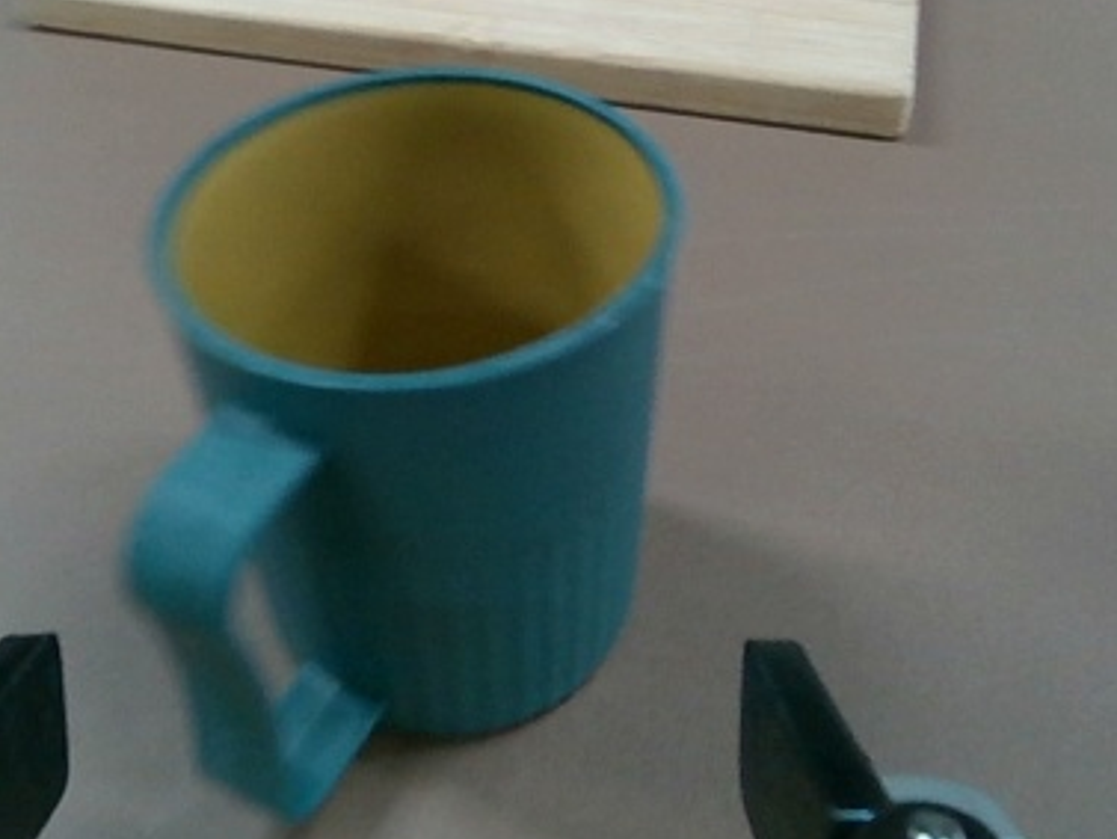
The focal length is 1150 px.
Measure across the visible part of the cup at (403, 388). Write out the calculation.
Physical size ≈ 11.9 cm
Edge pixels: (378, 728), (428, 72)
Apparent size = √((428 − 378)² + (728 − 72)²) = 658 px
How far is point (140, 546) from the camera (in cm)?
15.1
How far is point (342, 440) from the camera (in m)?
0.158
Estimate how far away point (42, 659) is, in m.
0.145
